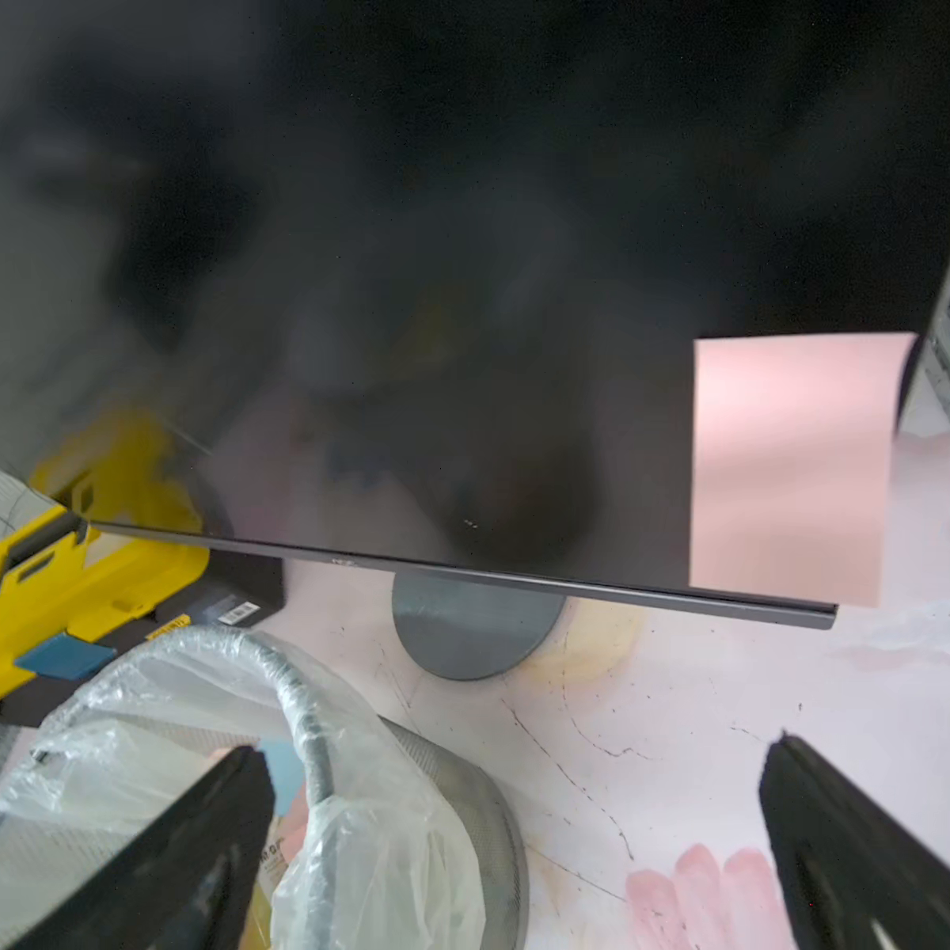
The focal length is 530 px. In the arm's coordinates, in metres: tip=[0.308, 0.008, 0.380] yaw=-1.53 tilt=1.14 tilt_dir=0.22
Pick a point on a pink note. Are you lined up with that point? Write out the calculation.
Pink note: pixel (794, 397)
Spot straight below the gripper: (703, 860)
Offset right in the image ~ 0.072 m
Offset up in the image ~ 0.088 m
Image right, in the arm's axes = (cos(yaw), sin(yaw)) = (cos(-1.53), sin(-1.53)) = (0.041, -0.999)
Image up, in the arm's axes = (-sin(yaw), cos(yaw)) = (0.999, 0.041)
Move = offset right * image right + offset up * image up = 0.072 * (0.041, -0.999) + 0.088 * (0.999, 0.041) = (0.091, -0.068) m
Goal = tip + move = (0.308, 0.008) + (0.091, -0.068) = (0.399, -0.060) m
Distance to move = sqrt(0.091**2 + (-0.068)**2) = 0.114 m
Lined up (within 0.02 m)? 0.114 >= 0.02, so no
